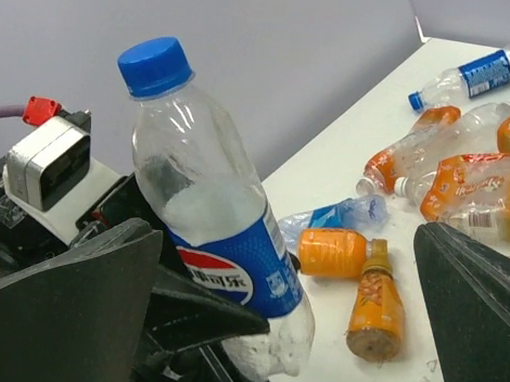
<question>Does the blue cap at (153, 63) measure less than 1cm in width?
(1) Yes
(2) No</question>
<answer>2</answer>
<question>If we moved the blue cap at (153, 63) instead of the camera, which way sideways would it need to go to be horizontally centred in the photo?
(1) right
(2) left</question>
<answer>1</answer>
